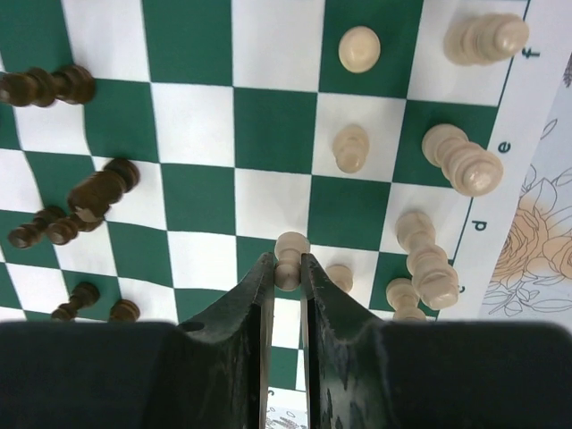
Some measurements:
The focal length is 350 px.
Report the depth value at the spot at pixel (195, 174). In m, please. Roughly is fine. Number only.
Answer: 0.17
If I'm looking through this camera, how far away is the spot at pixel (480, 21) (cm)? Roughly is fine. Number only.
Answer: 11
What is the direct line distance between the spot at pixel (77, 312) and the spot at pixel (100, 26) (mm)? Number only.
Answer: 153
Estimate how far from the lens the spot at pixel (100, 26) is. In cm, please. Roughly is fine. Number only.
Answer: 15
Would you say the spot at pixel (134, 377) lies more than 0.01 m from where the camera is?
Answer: Yes.
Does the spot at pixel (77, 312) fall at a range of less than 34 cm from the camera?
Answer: Yes.
